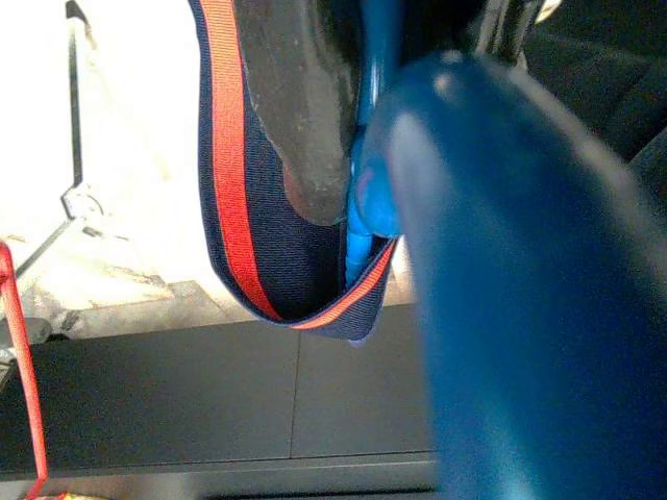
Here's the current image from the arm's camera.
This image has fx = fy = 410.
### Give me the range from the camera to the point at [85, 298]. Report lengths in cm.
Estimated at 127.7 cm.

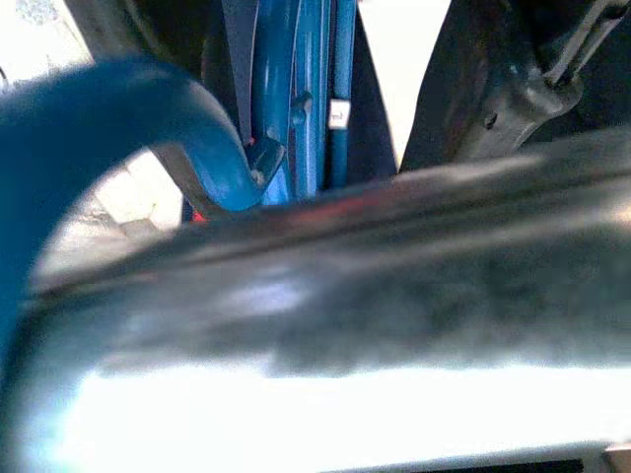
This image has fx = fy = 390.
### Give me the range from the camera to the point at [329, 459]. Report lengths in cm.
Estimated at 4.6 cm.

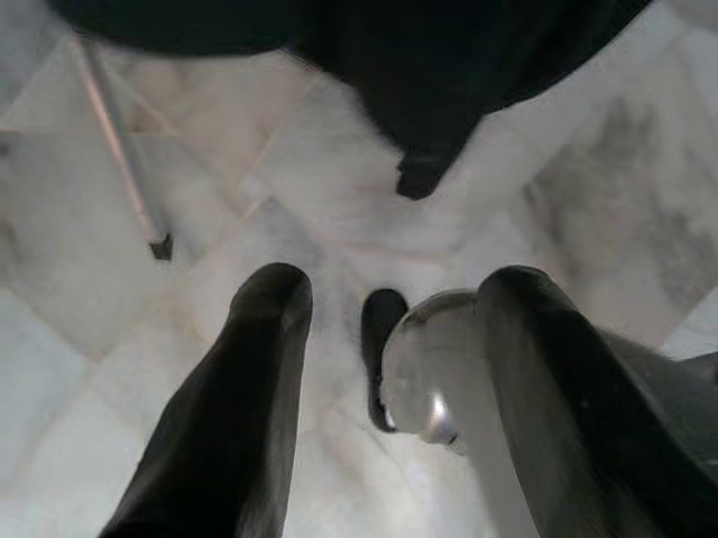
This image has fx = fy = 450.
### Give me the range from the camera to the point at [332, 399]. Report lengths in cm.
Estimated at 61.8 cm.

